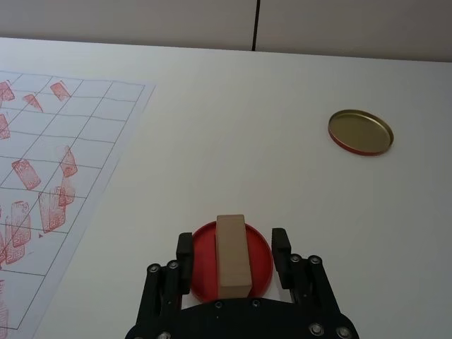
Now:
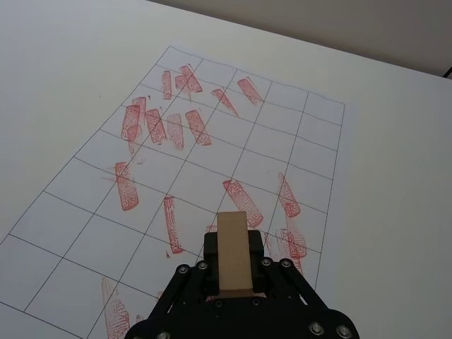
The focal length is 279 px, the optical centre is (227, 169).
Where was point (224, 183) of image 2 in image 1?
[13, 163]
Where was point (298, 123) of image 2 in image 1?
[95, 107]
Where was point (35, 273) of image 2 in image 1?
out of view
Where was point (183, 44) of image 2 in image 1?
[7, 66]
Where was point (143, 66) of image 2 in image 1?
out of view
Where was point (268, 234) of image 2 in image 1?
[42, 192]
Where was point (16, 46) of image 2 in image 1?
out of view
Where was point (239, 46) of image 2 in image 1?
[60, 60]
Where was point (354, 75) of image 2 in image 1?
[159, 64]
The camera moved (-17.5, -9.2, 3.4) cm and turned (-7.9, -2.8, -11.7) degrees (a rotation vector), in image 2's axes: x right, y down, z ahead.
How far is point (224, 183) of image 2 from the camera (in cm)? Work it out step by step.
Match in image 1: (13, 163)
Lens distortion: small
With the camera's turn undone = (13, 163) rotated by (7.9, 2.8, 11.7) degrees = (39, 84)
Parallax in x = 39 - 224 = -185 px
Pixels from centre = 39 - 227 = -188 px
Depth = (focal length * move right - pixels from centre * move ahead) / parallax = (279 * (-17.5) - (-188) * 3.4) / (-185) = (-4882.5 - (-639.2)) / (-185) = -4243.3 / (-185) = 22.9 cm
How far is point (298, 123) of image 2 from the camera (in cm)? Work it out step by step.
Match in image 1: (95, 107)
Lens distortion: small
With the camera's turn undone = (95, 107) rotated by (7.9, 2.8, 11.7) degrees = (125, 42)
Parallax in x = 125 - 298 = -173 px
Pixels from centre = 125 - 227 = -102 px
Depth = (focal length * move right - pixels from centre * move ahead) / parallax = (279 * (-17.5) - (-102) * 3.4) / (-173) = (-4882.5 - (-346.8)) / (-173) = -4535.7 / (-173) = 26.2 cm
